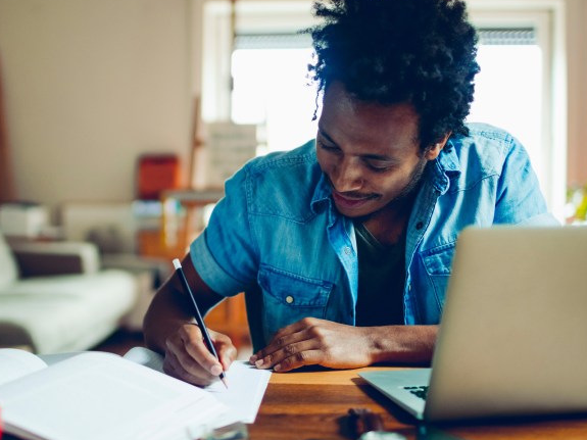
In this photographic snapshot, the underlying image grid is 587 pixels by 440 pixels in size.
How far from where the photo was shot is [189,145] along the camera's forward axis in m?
4.93

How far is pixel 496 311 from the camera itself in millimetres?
847

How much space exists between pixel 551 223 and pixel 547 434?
2.43 ft

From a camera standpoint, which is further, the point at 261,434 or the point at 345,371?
the point at 345,371

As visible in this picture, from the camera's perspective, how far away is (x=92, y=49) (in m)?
4.90

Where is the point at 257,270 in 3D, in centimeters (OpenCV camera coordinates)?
(-7, 10, 156)

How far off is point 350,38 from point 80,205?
3866 millimetres

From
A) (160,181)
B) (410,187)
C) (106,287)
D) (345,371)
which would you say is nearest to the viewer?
(345,371)

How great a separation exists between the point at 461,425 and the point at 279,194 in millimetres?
710

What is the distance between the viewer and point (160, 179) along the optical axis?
15.9 feet

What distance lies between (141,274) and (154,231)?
1.06ft

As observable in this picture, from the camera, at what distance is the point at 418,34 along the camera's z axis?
1.31 metres

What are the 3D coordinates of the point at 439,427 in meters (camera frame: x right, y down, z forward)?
(0.16, 0.23, 0.90)

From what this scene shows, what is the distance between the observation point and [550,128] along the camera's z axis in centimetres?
503

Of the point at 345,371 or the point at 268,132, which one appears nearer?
the point at 345,371

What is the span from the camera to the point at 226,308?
4.48 m

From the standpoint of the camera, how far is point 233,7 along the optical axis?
188 inches

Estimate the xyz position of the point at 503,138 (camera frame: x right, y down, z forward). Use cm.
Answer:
(41, -16, 158)

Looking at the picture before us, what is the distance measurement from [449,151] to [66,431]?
98 cm

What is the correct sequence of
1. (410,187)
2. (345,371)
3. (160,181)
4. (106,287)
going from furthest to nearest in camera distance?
(160,181) > (106,287) > (410,187) > (345,371)

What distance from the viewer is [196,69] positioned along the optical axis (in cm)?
485

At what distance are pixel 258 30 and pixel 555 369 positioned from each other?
4419 mm

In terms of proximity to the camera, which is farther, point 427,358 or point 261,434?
point 427,358
